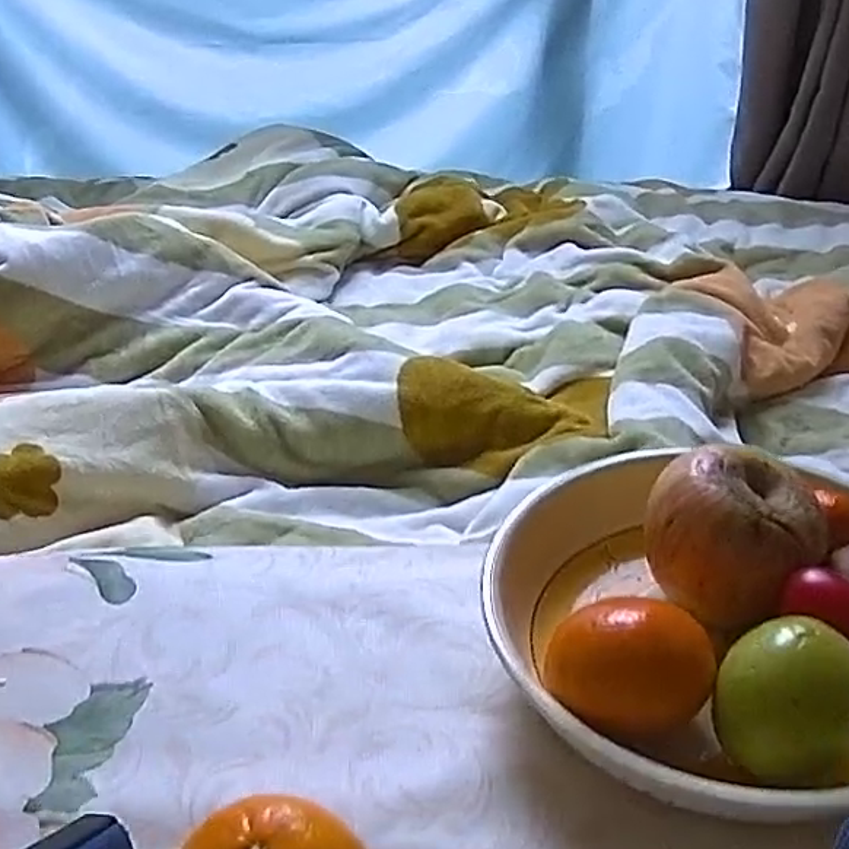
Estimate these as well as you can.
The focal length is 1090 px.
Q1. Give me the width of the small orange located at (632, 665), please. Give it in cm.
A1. 5.7 centimetres

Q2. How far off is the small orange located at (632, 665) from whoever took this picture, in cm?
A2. 33.4 centimetres

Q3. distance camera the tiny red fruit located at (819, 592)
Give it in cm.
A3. 35.8 centimetres

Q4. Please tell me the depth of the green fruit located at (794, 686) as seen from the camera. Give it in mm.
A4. 326 millimetres

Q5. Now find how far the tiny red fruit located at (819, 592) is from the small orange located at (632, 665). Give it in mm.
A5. 76 millimetres

